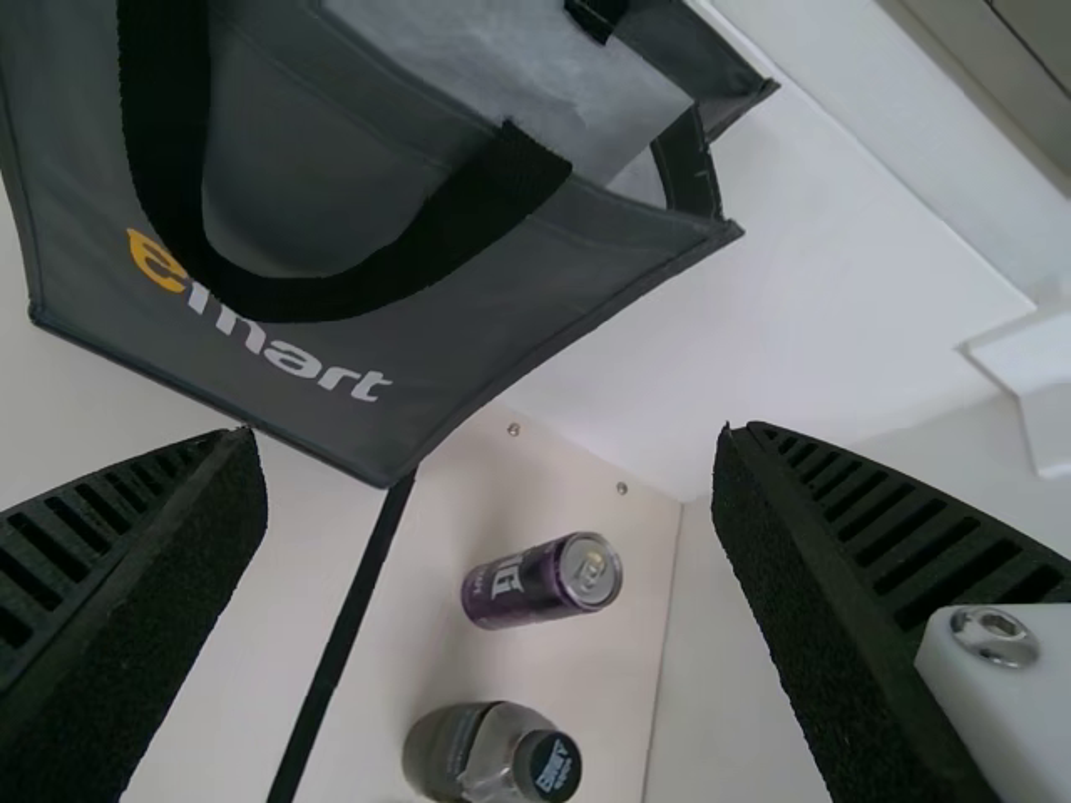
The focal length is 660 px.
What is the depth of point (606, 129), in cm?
34.5
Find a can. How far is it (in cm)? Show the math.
Position in the image: (539, 581)
Opposite edges: (530, 548), (553, 620)
Size in pixels = sqrt((553 - 530)**2 + (620 - 548)**2) = 76 px
Actual size ~ 5.4 cm
Distance from the camera = focal length * actual size / size in pixels = 660 * 5.4 / 76 = 46.9 cm
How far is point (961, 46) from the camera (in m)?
0.45
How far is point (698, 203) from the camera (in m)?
0.26
